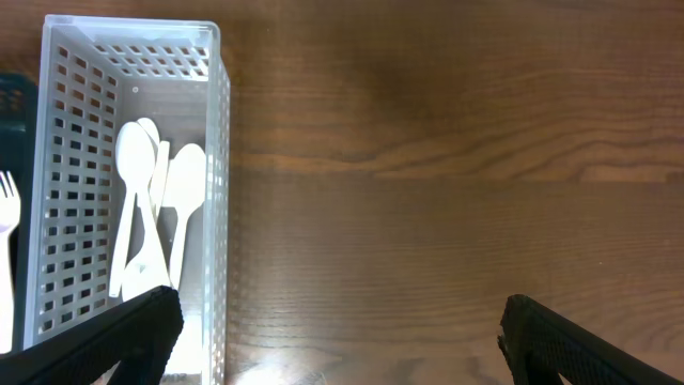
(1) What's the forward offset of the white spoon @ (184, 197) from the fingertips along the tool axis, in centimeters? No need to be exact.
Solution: About 22 centimeters.
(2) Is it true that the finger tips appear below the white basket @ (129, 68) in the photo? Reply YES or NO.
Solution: YES.
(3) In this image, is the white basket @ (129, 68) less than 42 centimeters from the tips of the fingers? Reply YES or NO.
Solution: YES.
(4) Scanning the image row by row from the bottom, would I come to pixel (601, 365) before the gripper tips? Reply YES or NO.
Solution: YES.
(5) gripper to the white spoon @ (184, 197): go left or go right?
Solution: Left.
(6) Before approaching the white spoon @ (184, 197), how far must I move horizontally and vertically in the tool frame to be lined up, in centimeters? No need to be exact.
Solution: 15 centimeters left; 7 centimeters down.
